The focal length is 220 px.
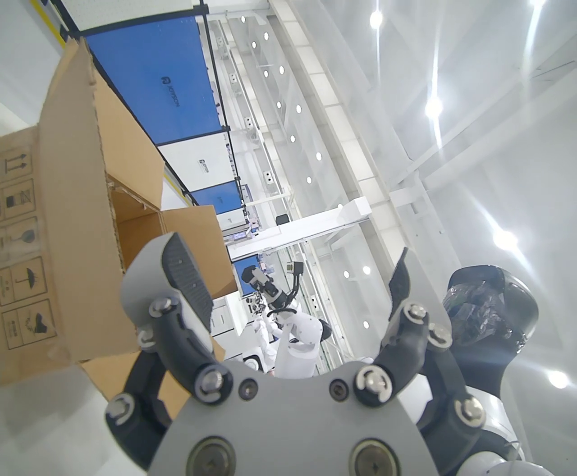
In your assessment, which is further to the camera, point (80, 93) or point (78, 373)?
point (78, 373)

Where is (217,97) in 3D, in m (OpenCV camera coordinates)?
(-0.892, -1.616, 2.424)

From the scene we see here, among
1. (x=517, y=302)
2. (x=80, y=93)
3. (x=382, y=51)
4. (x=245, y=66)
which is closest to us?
(x=80, y=93)

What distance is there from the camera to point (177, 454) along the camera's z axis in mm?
48

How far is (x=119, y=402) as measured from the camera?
0.07 meters

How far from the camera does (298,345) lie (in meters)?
0.58

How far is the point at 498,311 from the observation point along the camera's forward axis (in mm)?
412

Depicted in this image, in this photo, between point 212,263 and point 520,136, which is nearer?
point 212,263

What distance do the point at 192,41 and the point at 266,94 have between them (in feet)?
19.12

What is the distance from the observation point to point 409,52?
11.617 feet

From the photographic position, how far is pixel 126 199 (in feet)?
1.24

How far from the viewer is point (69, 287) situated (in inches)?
6.33

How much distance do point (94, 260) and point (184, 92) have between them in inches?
111.32

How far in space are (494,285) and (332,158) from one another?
17.749ft

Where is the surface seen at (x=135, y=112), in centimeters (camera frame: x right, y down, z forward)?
(-177.7, -139.8, 229.8)

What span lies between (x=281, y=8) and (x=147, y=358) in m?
8.04

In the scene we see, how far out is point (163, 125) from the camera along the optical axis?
2558 millimetres

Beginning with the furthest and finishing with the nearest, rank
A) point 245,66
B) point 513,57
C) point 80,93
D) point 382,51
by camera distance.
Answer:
point 245,66, point 382,51, point 513,57, point 80,93

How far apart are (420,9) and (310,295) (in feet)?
22.72

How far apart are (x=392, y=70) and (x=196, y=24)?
12.210 ft

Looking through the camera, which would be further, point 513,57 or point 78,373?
point 513,57

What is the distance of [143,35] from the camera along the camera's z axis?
5.478 ft

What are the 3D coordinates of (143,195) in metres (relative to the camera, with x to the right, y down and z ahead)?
(-0.287, -0.080, 0.398)
